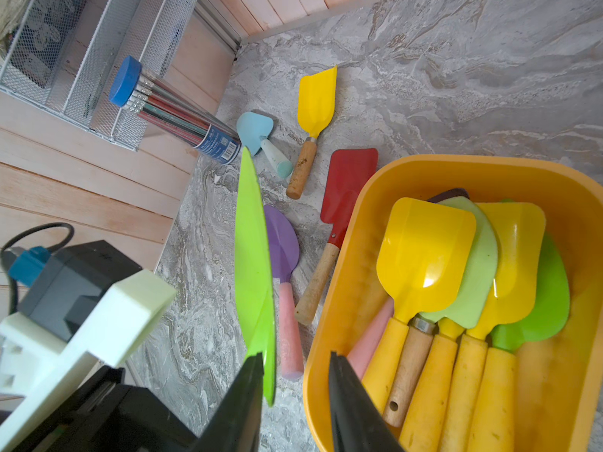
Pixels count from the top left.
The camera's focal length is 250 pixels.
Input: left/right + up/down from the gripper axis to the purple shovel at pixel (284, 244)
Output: 2.3 cm to the left and 9.7 cm down
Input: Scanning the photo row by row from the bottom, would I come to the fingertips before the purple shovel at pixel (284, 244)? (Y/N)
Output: Y
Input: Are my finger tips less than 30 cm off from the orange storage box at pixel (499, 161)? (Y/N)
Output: Y
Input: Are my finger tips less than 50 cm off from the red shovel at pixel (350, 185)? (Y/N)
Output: Y
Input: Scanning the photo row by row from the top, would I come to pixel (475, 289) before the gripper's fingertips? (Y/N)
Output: Y
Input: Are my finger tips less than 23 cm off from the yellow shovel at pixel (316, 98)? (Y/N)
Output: N
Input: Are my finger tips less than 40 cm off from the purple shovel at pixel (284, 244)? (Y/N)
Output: Y
